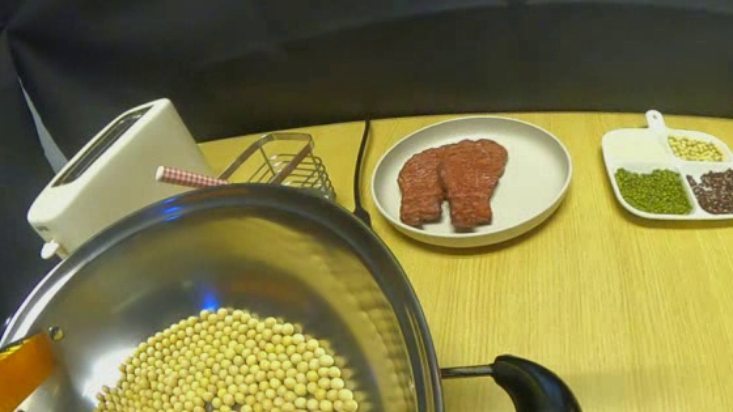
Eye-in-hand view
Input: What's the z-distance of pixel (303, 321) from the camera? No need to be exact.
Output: 21 cm.
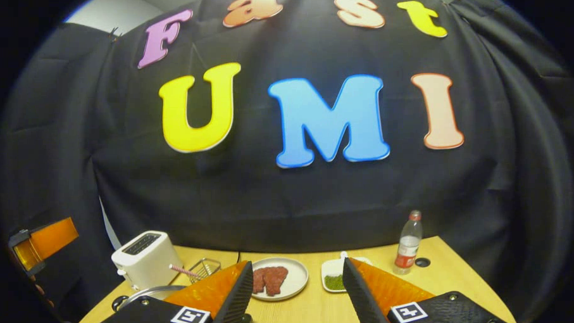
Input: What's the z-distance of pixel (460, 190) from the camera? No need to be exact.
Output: 52 cm.
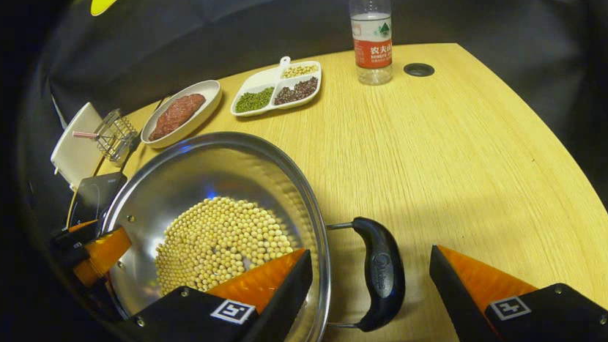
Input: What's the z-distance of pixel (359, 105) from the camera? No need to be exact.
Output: 30 cm.
